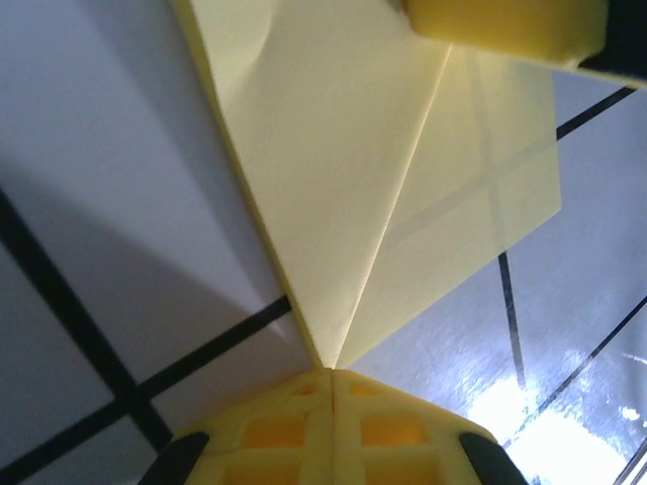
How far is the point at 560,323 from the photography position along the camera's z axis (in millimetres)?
146

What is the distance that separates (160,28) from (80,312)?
1.85 inches

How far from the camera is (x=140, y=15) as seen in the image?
0.06 metres

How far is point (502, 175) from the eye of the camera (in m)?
0.11

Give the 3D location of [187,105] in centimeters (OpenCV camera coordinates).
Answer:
(-2.2, -2.3, 6.6)

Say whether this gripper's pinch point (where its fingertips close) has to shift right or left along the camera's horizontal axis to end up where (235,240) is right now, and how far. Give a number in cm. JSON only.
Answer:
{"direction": "left", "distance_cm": 1.8}

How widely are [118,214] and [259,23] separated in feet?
0.13

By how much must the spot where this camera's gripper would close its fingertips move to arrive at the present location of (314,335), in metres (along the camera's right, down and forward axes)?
(-0.003, -0.014, -0.004)

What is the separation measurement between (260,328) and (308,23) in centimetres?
6.0

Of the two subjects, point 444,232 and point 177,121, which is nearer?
point 177,121

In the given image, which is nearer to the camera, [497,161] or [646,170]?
[497,161]

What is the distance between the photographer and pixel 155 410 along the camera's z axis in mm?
74

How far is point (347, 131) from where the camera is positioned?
83 millimetres

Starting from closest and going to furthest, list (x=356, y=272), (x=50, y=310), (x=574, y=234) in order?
(x=50, y=310)
(x=356, y=272)
(x=574, y=234)

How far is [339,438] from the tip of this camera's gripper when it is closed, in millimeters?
31

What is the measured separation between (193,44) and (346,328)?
6.5cm

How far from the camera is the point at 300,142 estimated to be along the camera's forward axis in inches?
3.06

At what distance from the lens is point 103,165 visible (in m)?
0.06

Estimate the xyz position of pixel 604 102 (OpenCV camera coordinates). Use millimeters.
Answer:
(93, -47, 130)

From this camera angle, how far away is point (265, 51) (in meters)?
0.07

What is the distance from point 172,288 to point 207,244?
0.01 m

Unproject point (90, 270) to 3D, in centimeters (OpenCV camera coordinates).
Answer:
(-3.7, 0.4, 6.4)

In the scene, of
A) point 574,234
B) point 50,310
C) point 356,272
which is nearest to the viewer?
point 50,310

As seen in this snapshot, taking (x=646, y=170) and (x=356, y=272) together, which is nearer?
(x=356, y=272)

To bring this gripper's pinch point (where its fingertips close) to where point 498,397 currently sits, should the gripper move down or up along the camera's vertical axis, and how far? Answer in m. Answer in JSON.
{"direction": "down", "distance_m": 0.018}

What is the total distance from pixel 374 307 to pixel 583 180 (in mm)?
92

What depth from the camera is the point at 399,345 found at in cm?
10.4
